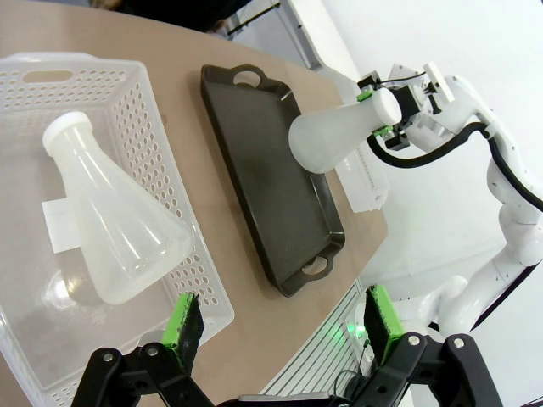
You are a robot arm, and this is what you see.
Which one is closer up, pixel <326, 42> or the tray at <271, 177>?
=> the tray at <271, 177>
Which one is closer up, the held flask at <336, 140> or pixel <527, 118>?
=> the held flask at <336, 140>
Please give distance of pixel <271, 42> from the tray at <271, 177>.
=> about 174.0 centimetres
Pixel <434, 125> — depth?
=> about 47.6 centimetres
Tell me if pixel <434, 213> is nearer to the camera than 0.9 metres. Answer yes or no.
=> no
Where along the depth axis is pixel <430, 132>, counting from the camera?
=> about 48.6 centimetres
